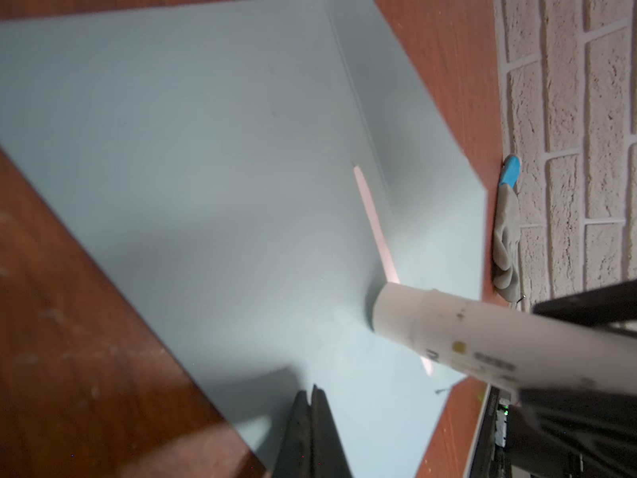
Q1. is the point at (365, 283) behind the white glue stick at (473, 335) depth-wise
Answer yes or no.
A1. Yes

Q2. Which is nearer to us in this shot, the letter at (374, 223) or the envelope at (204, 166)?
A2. The envelope

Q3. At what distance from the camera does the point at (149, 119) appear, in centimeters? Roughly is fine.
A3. 6 centimeters

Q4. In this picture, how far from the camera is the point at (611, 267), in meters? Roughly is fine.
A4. 0.47 meters

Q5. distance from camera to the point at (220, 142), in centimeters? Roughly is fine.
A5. 8 centimeters

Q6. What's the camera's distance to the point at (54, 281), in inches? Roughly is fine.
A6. 2 inches

